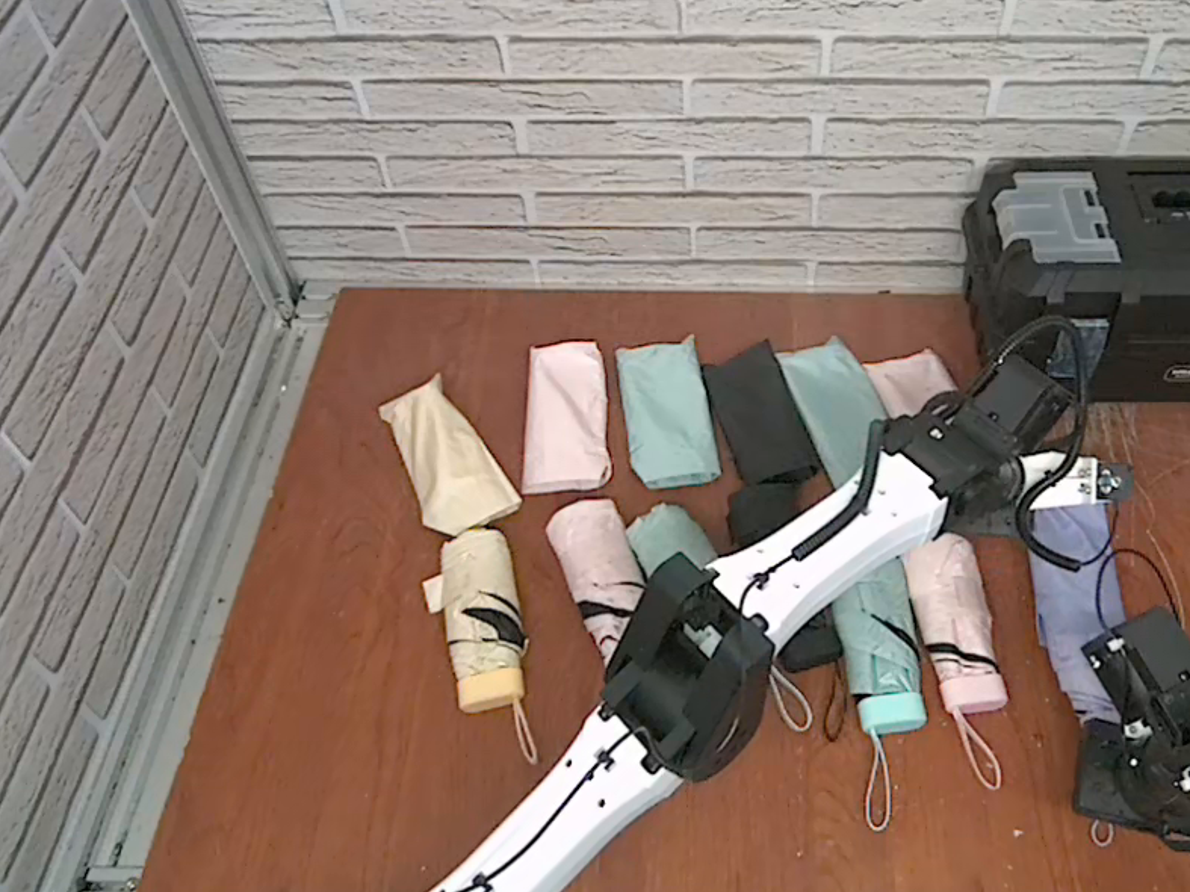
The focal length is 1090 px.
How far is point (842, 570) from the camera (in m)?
0.716
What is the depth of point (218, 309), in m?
1.138
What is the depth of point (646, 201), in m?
1.181
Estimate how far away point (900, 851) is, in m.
0.858
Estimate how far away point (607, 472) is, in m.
1.061
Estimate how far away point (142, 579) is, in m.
1.000
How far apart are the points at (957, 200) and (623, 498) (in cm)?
48.2
